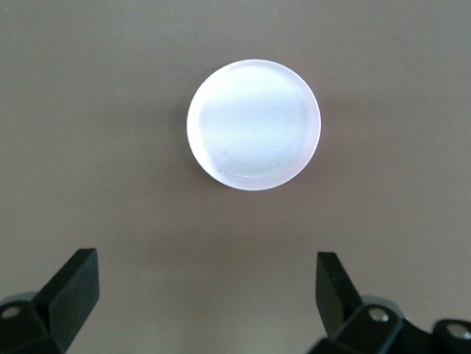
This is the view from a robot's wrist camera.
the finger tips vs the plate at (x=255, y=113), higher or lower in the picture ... lower
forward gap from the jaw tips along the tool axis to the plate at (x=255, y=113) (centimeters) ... 36.9
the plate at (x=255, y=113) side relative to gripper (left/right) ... right
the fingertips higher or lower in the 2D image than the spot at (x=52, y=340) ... higher
